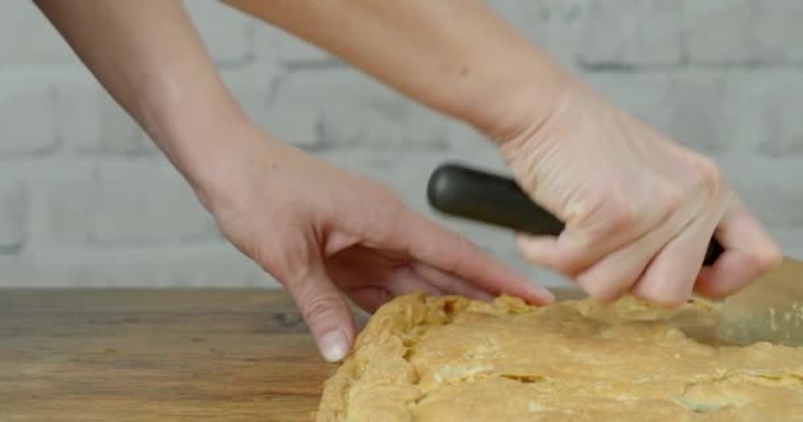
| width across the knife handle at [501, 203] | 2.1 cm. |
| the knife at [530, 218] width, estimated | 4.2 cm. |
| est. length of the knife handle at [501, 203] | 13.2 cm. |
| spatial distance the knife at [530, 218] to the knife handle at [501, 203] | 1.4 cm. |
